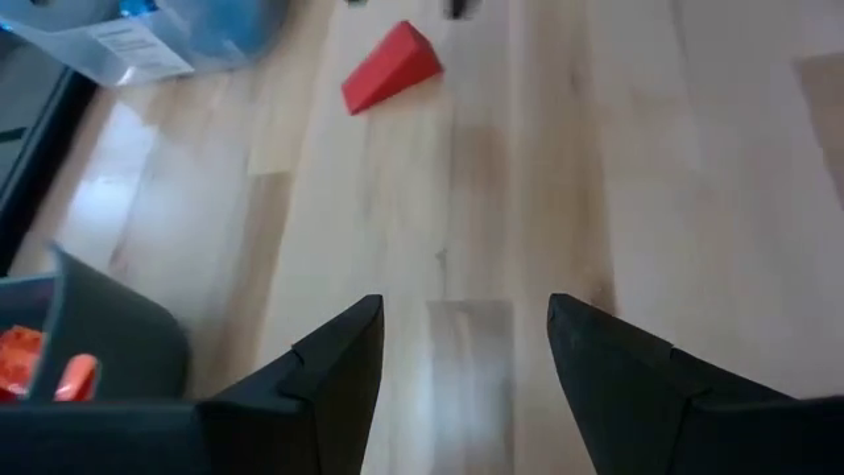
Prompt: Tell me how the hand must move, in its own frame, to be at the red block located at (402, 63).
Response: Left 2.4 cm, then up 6.9 cm, then forward 17.6 cm.

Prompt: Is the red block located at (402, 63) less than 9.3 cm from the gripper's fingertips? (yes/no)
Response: No.

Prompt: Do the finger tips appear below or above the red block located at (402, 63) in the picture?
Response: Below.

